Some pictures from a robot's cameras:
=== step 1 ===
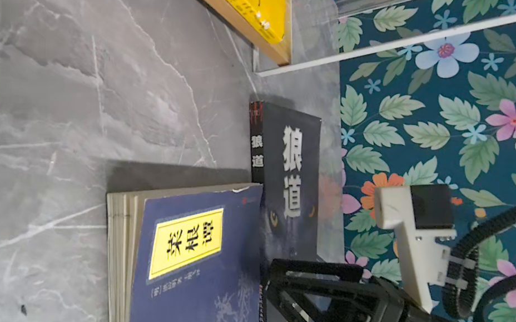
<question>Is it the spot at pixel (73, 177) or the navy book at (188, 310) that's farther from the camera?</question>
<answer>The navy book at (188, 310)</answer>
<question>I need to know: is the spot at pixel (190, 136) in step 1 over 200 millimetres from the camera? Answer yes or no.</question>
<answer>Yes</answer>
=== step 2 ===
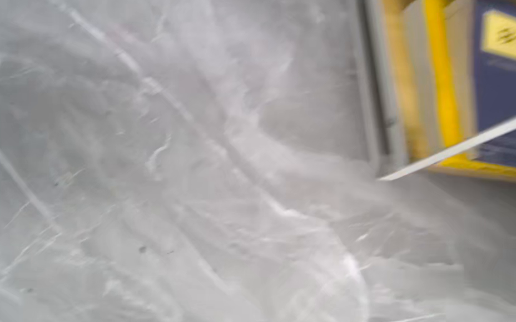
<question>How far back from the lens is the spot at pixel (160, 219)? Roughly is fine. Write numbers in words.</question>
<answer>Two hundred seventy-one millimetres</answer>
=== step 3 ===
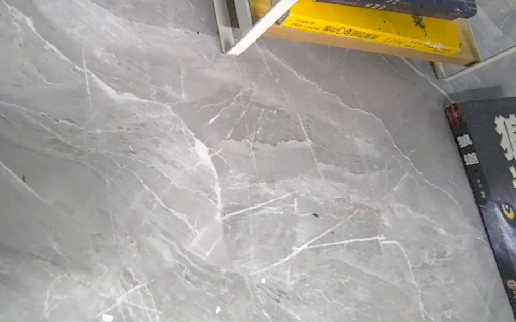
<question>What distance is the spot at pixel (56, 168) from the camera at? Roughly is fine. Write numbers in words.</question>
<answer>One hundred eighty-six millimetres</answer>
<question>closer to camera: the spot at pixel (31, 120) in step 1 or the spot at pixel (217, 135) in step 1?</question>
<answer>The spot at pixel (31, 120) in step 1</answer>
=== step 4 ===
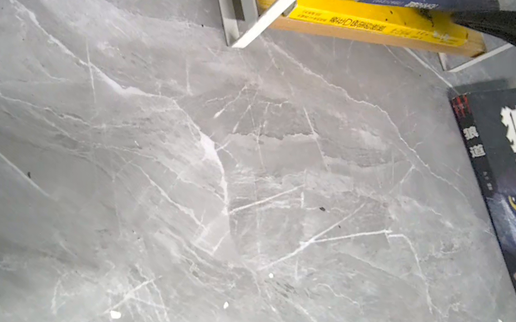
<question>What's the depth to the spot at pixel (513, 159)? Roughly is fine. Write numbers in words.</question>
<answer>Four hundred seventy-one millimetres</answer>
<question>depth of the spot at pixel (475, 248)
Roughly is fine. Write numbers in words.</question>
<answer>Four hundred fifteen millimetres</answer>
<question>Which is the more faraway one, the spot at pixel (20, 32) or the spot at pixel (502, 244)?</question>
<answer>The spot at pixel (502, 244)</answer>
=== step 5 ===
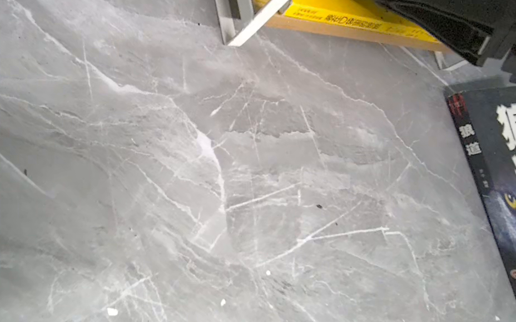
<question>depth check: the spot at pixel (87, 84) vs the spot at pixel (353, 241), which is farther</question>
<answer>The spot at pixel (353, 241)</answer>
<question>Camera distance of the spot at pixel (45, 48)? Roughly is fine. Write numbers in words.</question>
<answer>One hundred ninety-five millimetres</answer>
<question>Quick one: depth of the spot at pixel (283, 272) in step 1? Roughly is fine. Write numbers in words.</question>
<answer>Three hundred twenty millimetres</answer>
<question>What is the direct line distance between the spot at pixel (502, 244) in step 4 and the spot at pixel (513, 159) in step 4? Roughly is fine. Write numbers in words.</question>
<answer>Eighty-seven millimetres</answer>
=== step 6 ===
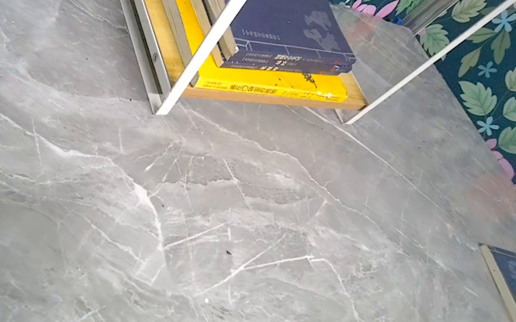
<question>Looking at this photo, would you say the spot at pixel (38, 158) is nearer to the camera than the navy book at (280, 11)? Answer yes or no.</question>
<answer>Yes</answer>
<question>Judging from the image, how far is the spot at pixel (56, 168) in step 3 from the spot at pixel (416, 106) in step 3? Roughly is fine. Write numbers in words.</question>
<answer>Three hundred sixty-one millimetres</answer>
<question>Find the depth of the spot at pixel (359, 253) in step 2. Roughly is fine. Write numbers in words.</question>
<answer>Three hundred thirty-three millimetres</answer>
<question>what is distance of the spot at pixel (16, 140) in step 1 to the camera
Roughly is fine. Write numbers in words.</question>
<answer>One hundred forty-two millimetres</answer>
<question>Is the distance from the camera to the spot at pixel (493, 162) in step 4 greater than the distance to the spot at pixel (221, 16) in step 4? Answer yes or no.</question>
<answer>Yes</answer>
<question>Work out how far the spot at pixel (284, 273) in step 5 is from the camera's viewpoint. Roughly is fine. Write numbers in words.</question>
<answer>Two hundred sixty-four millimetres</answer>
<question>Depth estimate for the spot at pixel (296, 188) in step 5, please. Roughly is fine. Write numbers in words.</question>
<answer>Two hundred ninety-one millimetres</answer>
